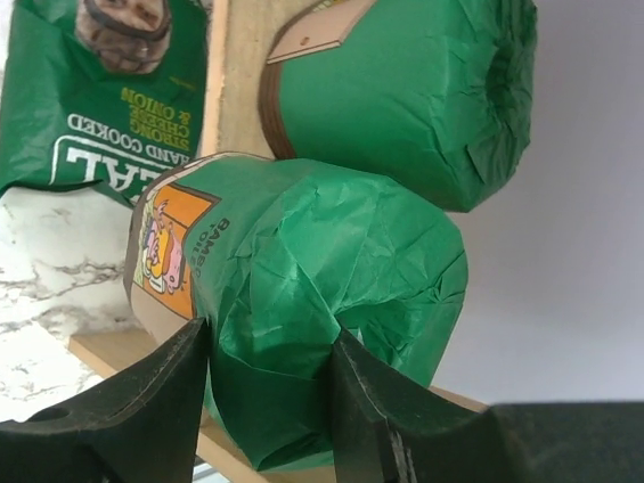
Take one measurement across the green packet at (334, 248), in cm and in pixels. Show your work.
True span ≈ 7.7 cm
Edge pixels: (213, 344), (407, 191)
Apparent span = √((407 − 213)² + (344 − 191)²) = 247 px
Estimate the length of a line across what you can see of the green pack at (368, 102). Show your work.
True span ≈ 14.2 cm
Edge pixels: (259, 102), (530, 102)
Apparent span = 530 − 259 = 271 px
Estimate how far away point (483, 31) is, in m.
0.18
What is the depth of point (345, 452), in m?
0.10
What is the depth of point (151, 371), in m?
0.10
